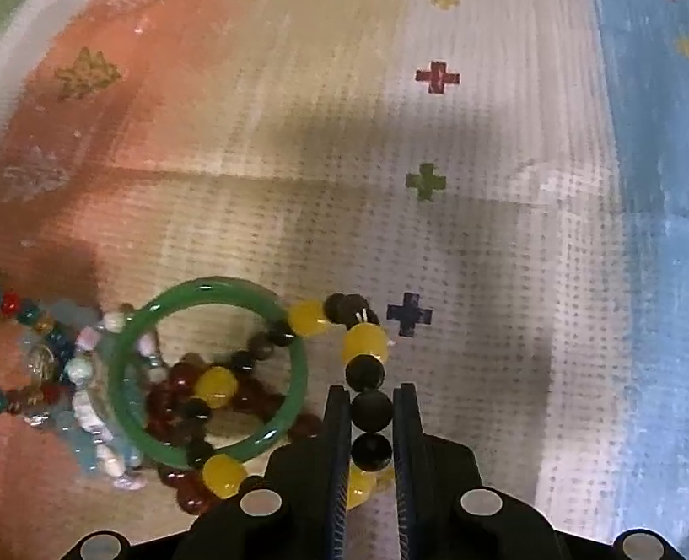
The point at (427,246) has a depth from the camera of 19.3cm.
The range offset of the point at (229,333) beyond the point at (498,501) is 11.3cm.
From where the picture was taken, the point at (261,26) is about 24.6cm away.
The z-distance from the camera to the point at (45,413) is 17.7cm.
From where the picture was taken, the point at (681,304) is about 17.4cm away.
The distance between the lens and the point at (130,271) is 20.2cm.
